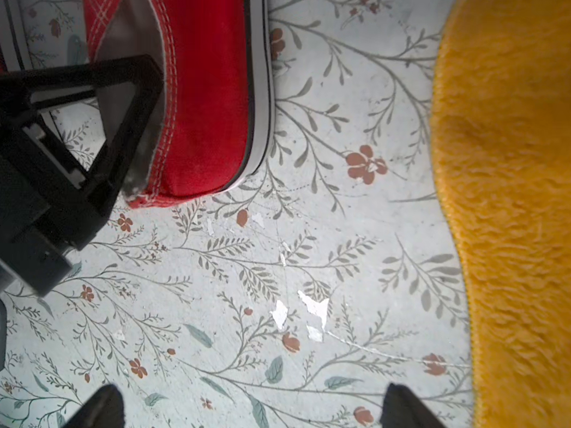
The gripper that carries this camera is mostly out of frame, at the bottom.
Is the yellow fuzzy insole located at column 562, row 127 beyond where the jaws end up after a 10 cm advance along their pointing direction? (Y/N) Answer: N
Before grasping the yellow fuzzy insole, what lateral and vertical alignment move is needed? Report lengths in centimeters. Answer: right by 11.3, up by 4.9
